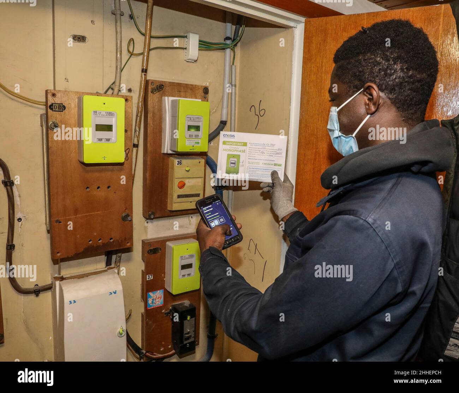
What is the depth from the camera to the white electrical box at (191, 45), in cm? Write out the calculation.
Opposite edges: (192, 33), (190, 62)
Physical size across the view ≈ 14.4 cm
Size in pixels = sqrt((192 - 190)^2 + (62 - 33)^2) = 29 px
Focal length ≈ 350 px
Distance = focal length * physical size / size in pixels = 350 * 14.4 / 29 = 173.8 cm
